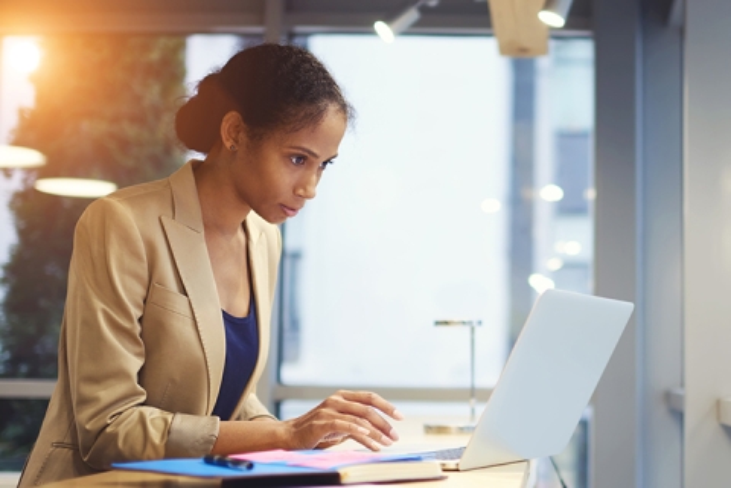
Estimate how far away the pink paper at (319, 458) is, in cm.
126.4
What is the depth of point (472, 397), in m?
2.298
